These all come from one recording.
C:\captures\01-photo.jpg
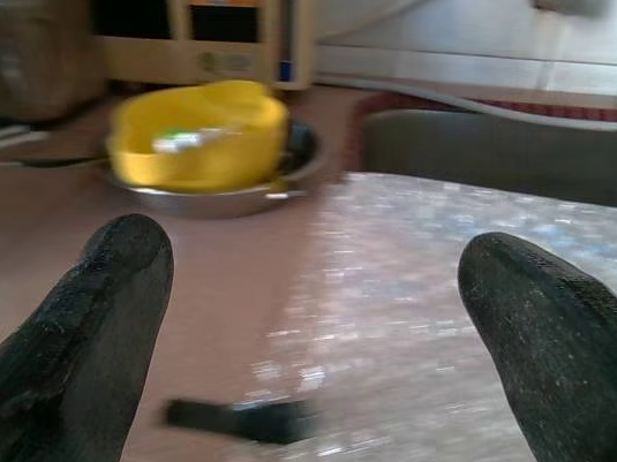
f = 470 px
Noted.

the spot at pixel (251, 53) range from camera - 45.5 centimeters
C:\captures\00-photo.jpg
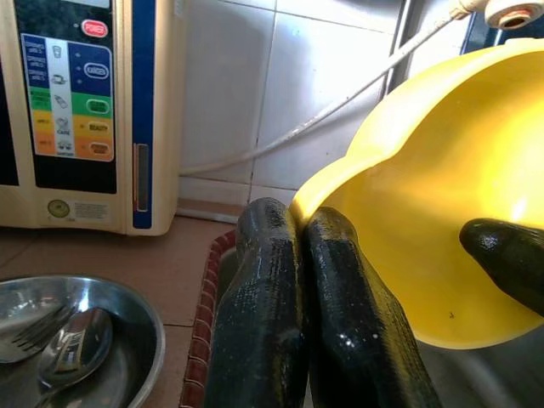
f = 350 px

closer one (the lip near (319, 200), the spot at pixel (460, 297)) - the lip near (319, 200)
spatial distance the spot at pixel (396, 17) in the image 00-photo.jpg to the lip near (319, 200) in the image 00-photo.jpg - 46.6 centimeters
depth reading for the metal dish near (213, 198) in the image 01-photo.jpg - 28.6 centimeters
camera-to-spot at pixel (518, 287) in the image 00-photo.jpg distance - 13.6 centimeters
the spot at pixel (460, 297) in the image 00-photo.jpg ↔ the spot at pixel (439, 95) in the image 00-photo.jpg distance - 9.9 centimeters
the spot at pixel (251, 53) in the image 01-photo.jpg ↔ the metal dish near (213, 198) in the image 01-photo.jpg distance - 23.1 centimeters
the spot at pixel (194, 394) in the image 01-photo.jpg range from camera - 19.2 centimeters
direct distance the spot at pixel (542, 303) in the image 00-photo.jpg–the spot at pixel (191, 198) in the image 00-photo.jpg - 44.7 centimeters
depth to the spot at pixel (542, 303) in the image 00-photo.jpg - 12.9 centimeters
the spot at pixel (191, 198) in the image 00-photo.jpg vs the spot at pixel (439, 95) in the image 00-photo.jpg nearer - the spot at pixel (439, 95) in the image 00-photo.jpg
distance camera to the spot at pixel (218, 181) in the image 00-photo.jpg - 50.9 centimeters
